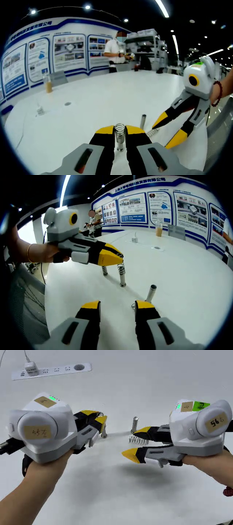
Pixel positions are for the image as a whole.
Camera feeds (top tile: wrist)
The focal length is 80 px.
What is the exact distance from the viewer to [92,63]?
83.25 inches

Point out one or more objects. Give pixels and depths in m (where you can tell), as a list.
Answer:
- cup [48, 84]
- spring [119, 132]: 0.104 m
- person [115, 51]: 1.375 m

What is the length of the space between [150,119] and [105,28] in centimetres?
286.2

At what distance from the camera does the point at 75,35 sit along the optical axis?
1457 mm

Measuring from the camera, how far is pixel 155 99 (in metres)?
0.36

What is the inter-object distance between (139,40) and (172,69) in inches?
141.26

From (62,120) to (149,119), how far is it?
32.5cm

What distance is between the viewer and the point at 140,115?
0.868 feet

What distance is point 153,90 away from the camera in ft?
1.61

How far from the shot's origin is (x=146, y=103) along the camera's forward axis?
344 mm

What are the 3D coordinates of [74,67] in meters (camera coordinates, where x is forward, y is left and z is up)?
(1.758, 1.146, 0.575)

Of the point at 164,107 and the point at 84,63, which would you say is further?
the point at 84,63

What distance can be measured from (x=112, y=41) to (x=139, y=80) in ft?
3.57

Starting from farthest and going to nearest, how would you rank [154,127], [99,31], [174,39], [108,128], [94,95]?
[174,39], [99,31], [94,95], [154,127], [108,128]

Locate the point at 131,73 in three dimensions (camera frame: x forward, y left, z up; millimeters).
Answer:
(1201, -215, 259)

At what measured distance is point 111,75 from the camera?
107.0 cm

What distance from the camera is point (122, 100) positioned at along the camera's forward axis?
1.246 ft

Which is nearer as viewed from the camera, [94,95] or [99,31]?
[94,95]
